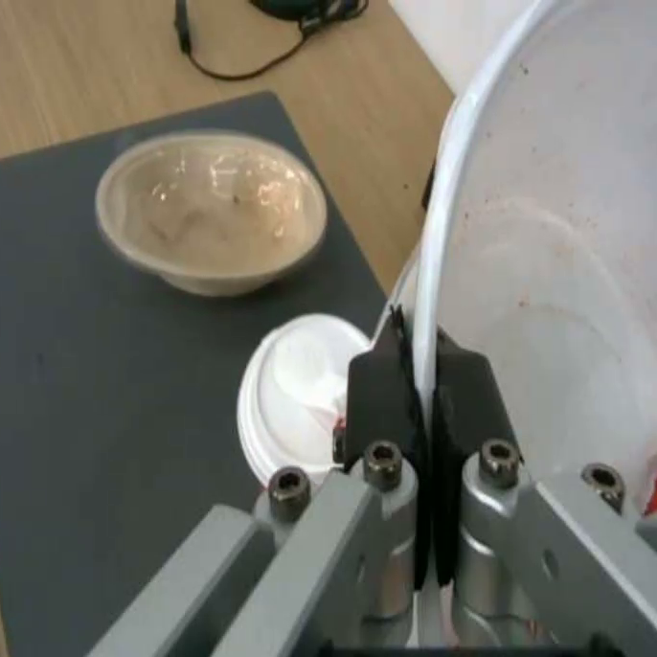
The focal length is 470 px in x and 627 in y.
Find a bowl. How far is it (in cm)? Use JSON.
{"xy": [216, 212], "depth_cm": 51.3}
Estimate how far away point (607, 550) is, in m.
0.069
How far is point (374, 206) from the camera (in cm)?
60.4
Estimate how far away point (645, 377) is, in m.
0.218
